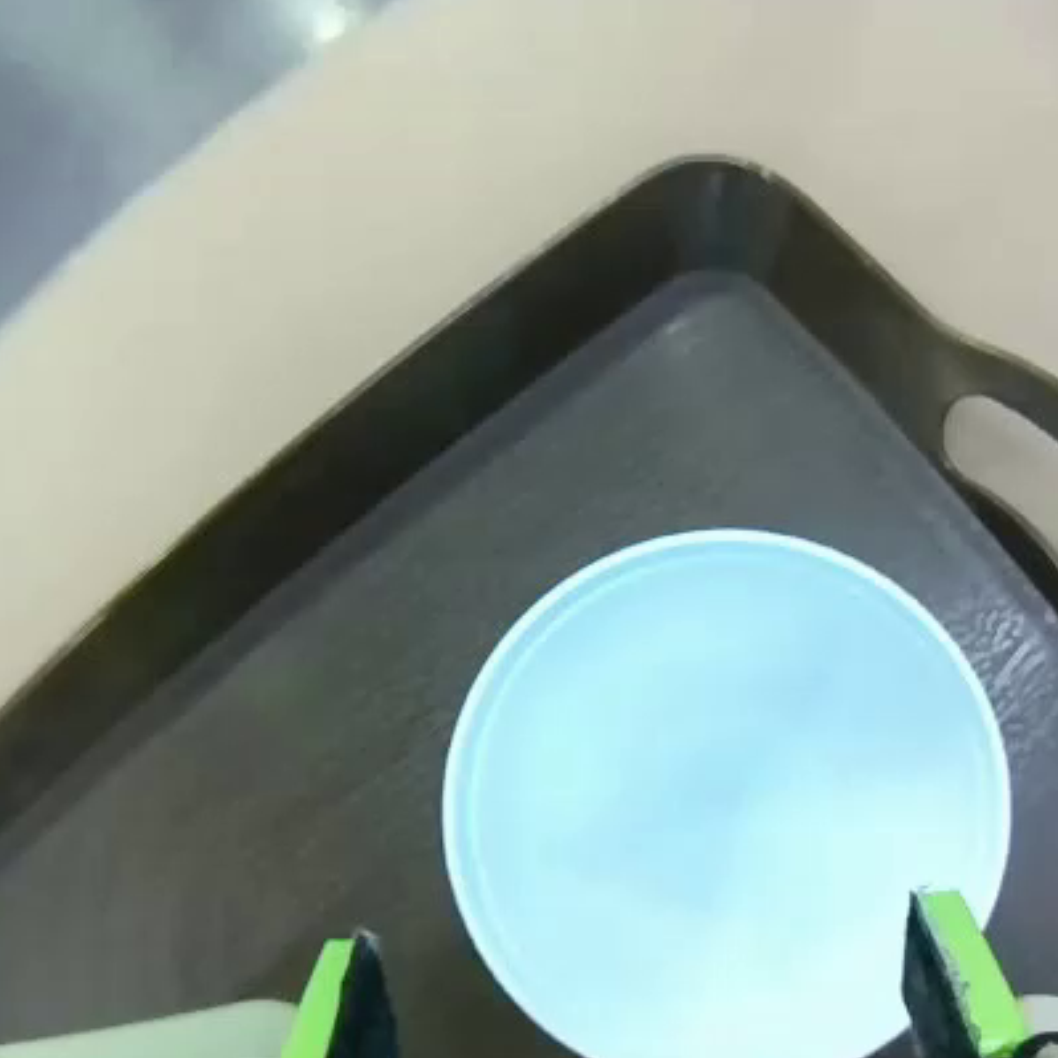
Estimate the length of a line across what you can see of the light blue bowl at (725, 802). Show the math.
Real size ≈ 11.4 cm
Edge pixels: (550, 1032), (894, 584)
Size in pixels = √((894 − 550)² + (1032 − 584)²) = 565 px
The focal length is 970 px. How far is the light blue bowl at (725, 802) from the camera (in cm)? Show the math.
Distance = focal length × real size ÷ size in pixels = 970 × 11.4 ÷ 565 = 19.6 cm
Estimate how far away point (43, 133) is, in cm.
145.7
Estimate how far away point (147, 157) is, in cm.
139.3
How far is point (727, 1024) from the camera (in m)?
0.17
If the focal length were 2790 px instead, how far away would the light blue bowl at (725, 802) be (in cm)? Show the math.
Distance = focal length × real size ÷ size in pixels = 2790 × 11.4 ÷ 565 = 56.3 cm
